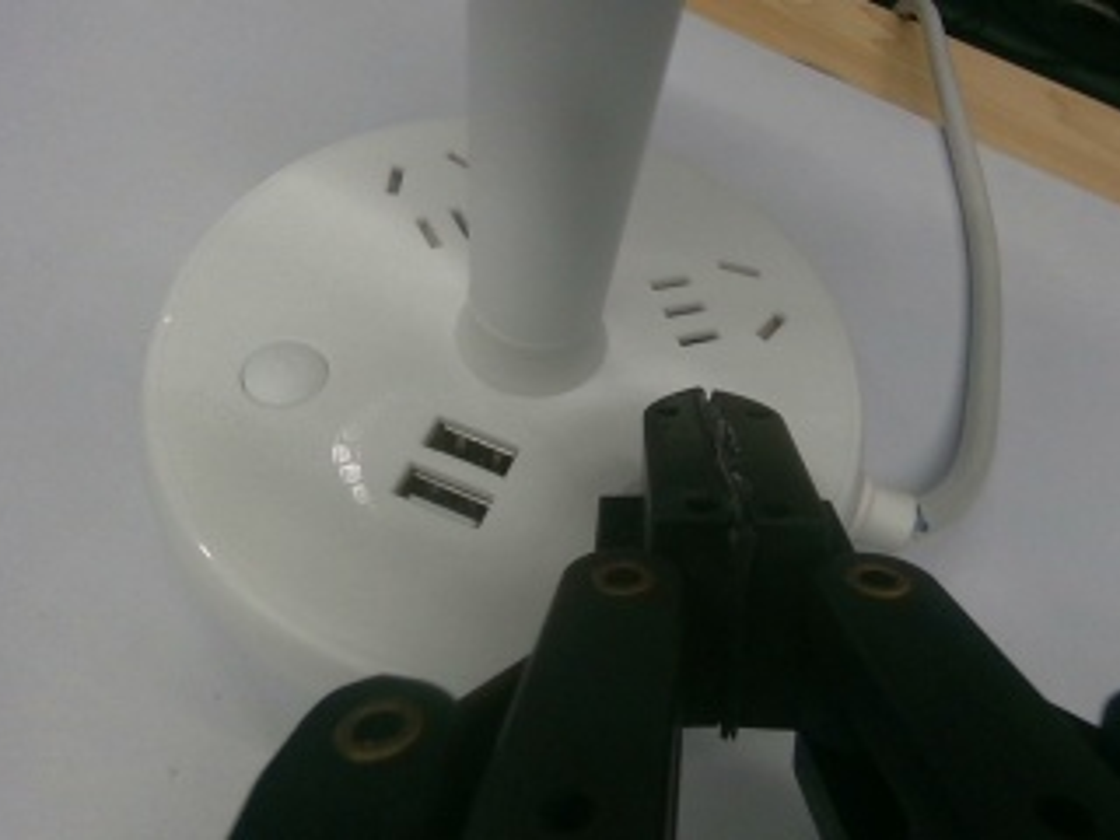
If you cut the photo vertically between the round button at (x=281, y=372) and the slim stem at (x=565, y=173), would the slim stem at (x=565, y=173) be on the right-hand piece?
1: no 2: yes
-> 2
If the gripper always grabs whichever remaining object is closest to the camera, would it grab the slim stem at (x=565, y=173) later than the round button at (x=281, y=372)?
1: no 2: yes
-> 1
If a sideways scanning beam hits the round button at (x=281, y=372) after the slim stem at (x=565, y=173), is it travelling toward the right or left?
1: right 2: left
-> 2
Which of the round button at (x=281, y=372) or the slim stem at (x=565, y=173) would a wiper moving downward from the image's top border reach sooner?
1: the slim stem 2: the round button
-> 1
